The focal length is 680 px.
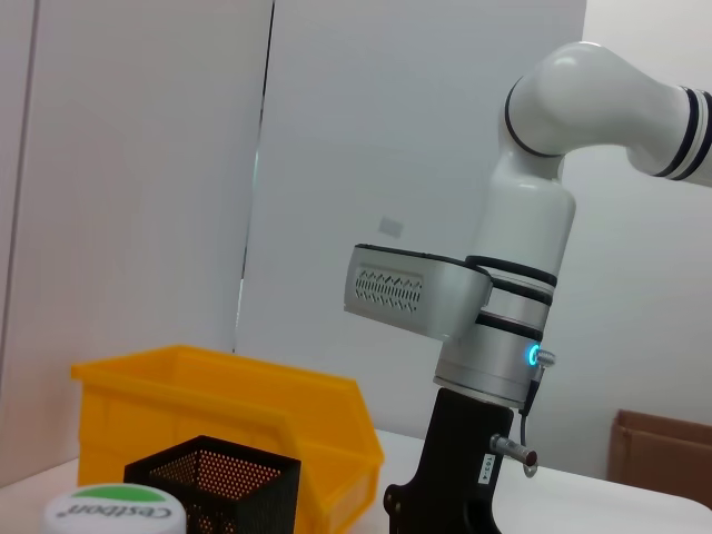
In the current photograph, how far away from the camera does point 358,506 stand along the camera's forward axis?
52.7 centimetres

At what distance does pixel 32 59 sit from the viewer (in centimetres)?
54.8

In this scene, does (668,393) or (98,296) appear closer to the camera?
(98,296)

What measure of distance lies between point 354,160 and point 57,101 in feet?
1.307

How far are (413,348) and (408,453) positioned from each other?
0.140 m

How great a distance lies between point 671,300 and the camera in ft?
8.395

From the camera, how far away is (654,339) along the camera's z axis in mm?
2574

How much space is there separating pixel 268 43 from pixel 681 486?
6.660 feet

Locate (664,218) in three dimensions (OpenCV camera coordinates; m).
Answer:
(1.180, -0.193, 2.554)

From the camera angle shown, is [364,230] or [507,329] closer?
[507,329]

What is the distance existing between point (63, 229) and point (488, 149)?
0.496 m

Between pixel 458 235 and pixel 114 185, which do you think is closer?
pixel 114 185

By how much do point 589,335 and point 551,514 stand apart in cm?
211.7

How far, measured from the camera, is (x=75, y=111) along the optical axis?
597 mm

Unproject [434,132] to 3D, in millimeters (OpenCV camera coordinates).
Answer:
(108, -173, 853)

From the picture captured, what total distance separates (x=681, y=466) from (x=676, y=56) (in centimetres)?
143.2

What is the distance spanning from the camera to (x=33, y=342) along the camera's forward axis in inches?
23.04

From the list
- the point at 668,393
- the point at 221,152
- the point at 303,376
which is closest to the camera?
the point at 303,376

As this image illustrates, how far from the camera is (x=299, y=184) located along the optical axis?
2.979ft

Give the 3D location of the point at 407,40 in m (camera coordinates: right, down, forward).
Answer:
(0.075, -0.290, 0.860)

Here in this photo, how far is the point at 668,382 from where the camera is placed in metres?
2.556

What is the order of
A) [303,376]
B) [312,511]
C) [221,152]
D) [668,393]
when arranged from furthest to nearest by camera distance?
[668,393] > [221,152] > [303,376] > [312,511]

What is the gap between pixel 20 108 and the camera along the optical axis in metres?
0.542
